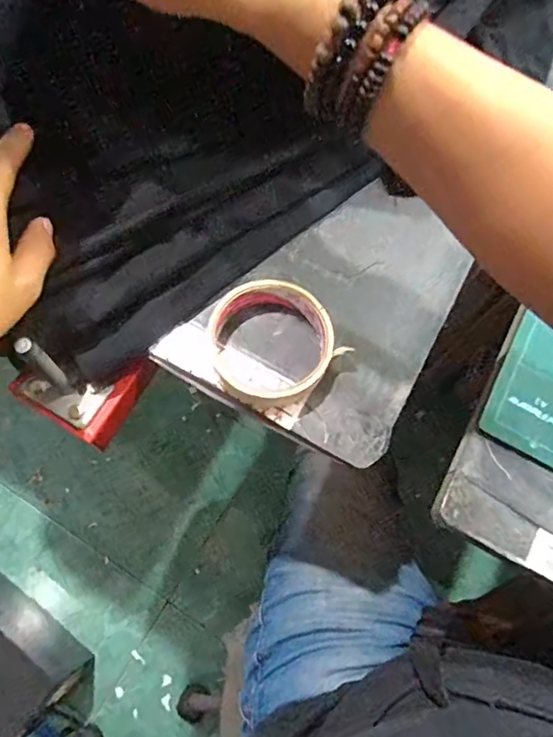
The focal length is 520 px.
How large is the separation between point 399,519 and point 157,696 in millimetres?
807

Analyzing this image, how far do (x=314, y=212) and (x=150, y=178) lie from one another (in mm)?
129

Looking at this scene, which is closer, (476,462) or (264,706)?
(476,462)

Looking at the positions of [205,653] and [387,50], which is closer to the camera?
[387,50]

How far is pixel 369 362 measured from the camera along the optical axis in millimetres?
385

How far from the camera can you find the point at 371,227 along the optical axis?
1.372 feet

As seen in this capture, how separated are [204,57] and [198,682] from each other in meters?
1.134

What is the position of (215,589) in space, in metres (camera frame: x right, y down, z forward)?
(-0.132, 0.480, 1.141)

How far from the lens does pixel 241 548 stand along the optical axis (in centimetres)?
116.8

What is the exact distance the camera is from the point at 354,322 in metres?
0.397

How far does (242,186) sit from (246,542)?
937 mm

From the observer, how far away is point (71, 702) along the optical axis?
1051mm

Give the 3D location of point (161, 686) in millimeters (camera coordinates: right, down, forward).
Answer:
(-238, 657, 1082)

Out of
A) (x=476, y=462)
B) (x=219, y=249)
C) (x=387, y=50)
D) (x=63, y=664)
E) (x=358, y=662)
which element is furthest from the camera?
(x=63, y=664)

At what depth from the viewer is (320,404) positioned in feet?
1.228

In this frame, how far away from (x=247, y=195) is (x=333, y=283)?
0.094 metres

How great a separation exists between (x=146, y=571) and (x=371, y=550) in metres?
0.746

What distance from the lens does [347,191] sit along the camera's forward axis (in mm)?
419

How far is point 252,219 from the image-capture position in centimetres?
40.8

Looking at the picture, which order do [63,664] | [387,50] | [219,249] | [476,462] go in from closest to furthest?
[387,50]
[476,462]
[219,249]
[63,664]

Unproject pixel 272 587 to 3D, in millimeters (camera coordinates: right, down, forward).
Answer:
(-4, 239, 573)

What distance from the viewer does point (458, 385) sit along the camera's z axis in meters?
0.558

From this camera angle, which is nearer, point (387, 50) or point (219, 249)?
point (387, 50)
